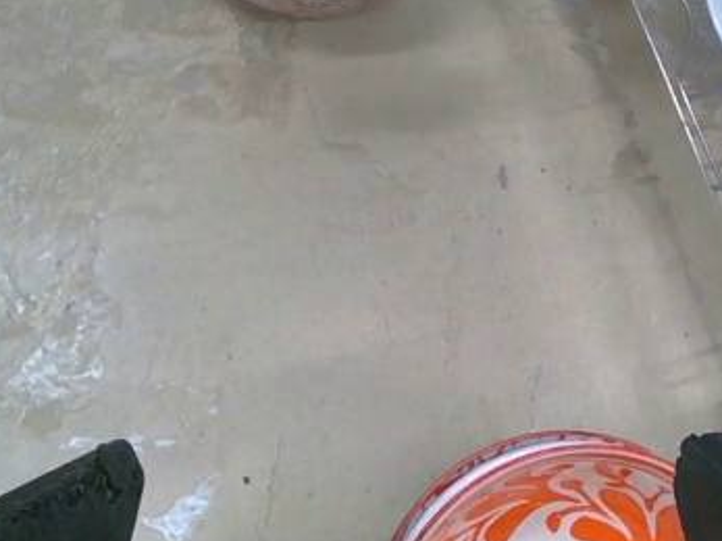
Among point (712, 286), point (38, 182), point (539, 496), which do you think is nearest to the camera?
point (539, 496)

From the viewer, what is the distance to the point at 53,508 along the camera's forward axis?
12.0cm

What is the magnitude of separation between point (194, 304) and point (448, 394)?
106 mm

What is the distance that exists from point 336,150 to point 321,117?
0.054ft

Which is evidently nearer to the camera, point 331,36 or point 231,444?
point 231,444

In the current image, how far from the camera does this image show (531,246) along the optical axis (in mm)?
384

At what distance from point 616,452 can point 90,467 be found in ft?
0.49

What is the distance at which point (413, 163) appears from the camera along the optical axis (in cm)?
38.9

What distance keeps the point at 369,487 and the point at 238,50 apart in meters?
0.19

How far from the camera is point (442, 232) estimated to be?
0.38 m

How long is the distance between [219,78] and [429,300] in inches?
5.09

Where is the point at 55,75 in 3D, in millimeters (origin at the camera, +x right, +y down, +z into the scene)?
(-122, -78, 381)

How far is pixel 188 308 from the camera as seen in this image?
358 millimetres

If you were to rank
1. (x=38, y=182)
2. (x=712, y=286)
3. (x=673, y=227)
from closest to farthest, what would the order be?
(x=712, y=286), (x=38, y=182), (x=673, y=227)

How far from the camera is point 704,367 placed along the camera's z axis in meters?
0.38

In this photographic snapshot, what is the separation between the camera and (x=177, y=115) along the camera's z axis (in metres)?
0.38

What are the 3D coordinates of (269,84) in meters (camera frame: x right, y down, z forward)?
(-0.038, -0.079, 0.392)

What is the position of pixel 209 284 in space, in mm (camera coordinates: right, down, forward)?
(-59, 6, 362)

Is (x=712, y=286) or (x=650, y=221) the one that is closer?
(x=712, y=286)

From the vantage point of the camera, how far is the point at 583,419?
0.36 metres

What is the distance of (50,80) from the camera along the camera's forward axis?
0.38 m

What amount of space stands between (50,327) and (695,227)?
0.25m

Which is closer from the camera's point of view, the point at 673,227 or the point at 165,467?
the point at 165,467
